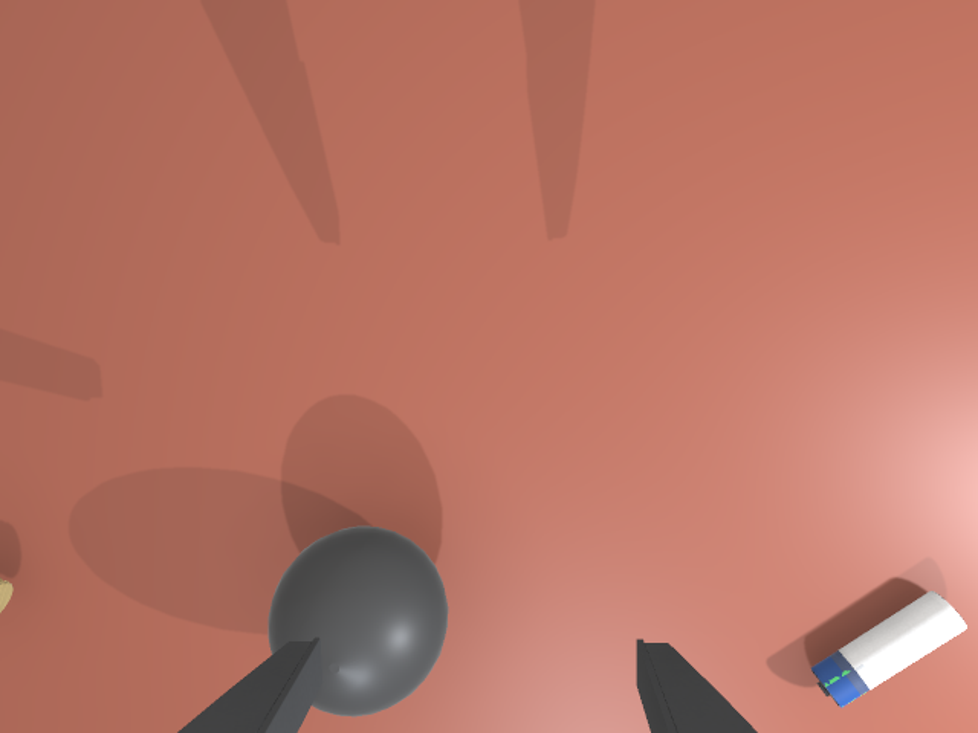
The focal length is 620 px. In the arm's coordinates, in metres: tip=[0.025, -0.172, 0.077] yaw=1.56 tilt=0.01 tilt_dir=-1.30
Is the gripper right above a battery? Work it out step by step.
Battery: pixel (888, 648)
Going straight down, the gripper lands at: (496, 507)
Offset right in the picture ≈ 0.132 m
Offset up in the picture ≈ -0.045 m
Picture right, in the arm's axes = (cos(yaw), sin(yaw)) = (cos(1.56), sin(1.56)) = (0.011, 1.000)
Picture up, in the arm's axes = (-sin(yaw), cos(yaw)) = (-1.000, 0.011)
Move = offset right * picture right + offset up * picture up = 0.132 * (0.011, 1.000) + (-0.045) * (-1.000, 0.011) = (0.046, 0.132) m
Target = tip + move = (0.025, -0.172) + (0.046, 0.132) = (0.071, -0.040) m
Length of the move = sqrt(0.046^2 + 0.132^2) = 0.140 m
Lined up (within 0.02 m)? 0.140 >= 0.02, so no
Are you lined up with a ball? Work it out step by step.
Ball: pixel (362, 617)
Going straight down, the gripper lands at: (496, 507)
Offset right in the picture ≈ -0.036 m
Offset up in the picture ≈ -0.014 m
Picture right, in the arm's axes = (cos(yaw), sin(yaw)) = (cos(1.56), sin(1.56)) = (0.011, 1.000)
Picture up, in the arm's axes = (-sin(yaw), cos(yaw)) = (-1.000, 0.011)
Move = offset right * picture right + offset up * picture up = -0.036 * (0.011, 1.000) + (-0.014) * (-1.000, 0.011) = (0.014, -0.036) m
Target = tip + move = (0.025, -0.172) + (0.014, -0.036) = (0.039, -0.208) m
Length of the move = sqrt(0.014^2 + (-0.036)^2) = 0.039 m
Lined up (within 0.02 m)? 0.039 >= 0.02, so no
